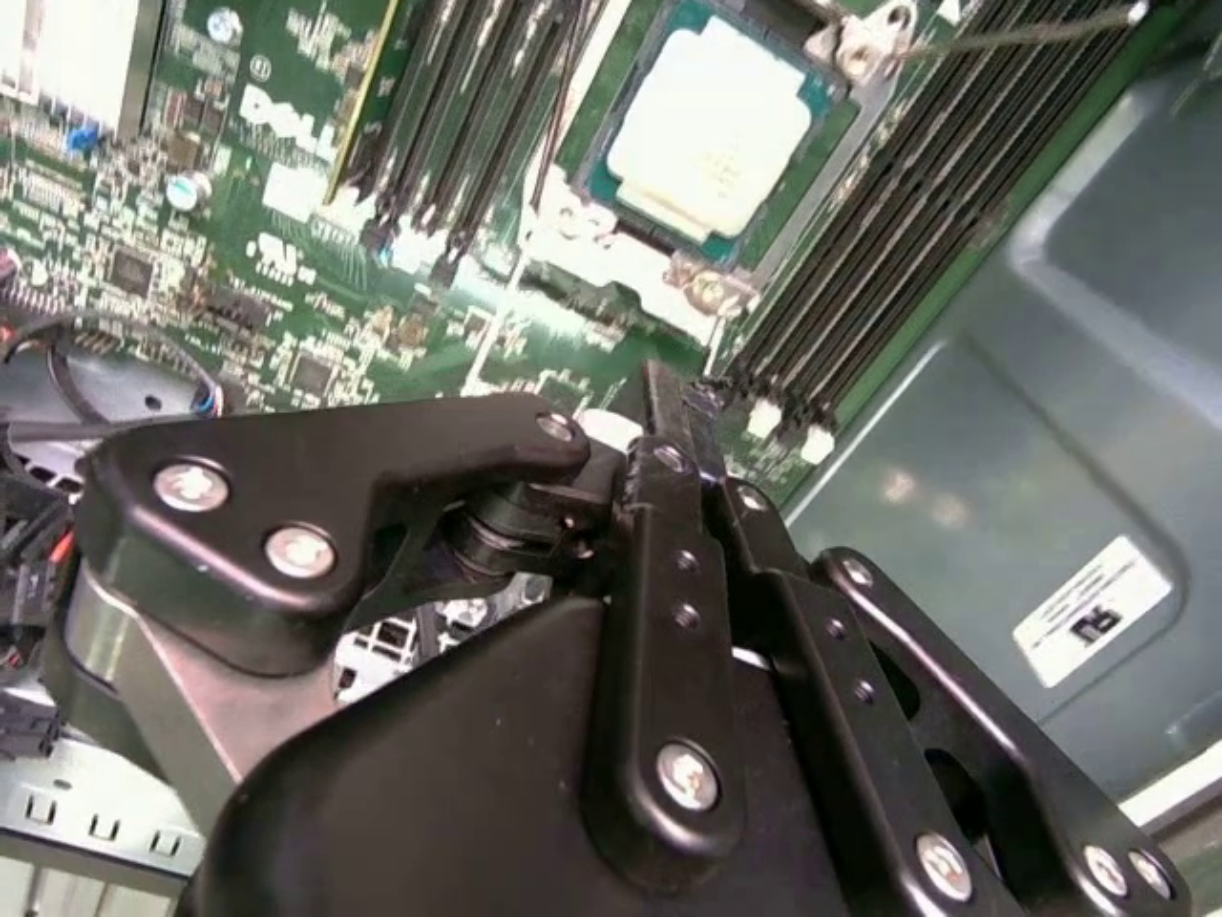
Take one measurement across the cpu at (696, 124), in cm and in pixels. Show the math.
Physical size ~ 4.4 cm
Endpoints: (638, 89), (781, 177)
Apparent size = sqrt((781 - 638)**2 + (177 - 89)**2) = 168 px
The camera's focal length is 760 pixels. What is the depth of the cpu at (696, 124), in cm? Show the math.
Depth = focal length * physical size / apparent size = 760 * 4.4 / 168 = 19.9 cm
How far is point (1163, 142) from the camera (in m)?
0.18
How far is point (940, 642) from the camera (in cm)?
11.0
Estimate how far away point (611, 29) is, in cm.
18.9
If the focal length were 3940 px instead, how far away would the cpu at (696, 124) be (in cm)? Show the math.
Depth = focal length * physical size / apparent size = 3940 * 4.4 / 168 = 103.2 cm
